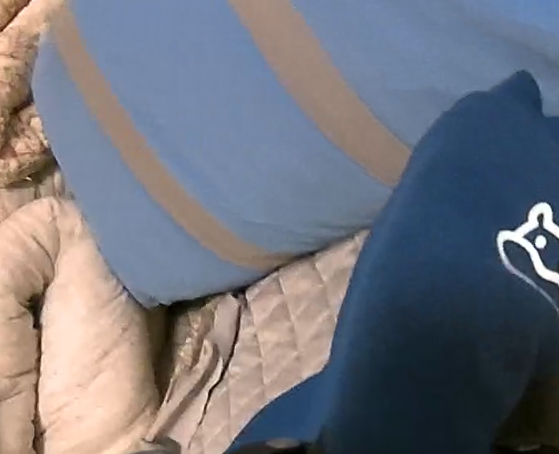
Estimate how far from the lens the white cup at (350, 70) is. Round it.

not in this picture

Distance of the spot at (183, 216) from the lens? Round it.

about 53 centimeters

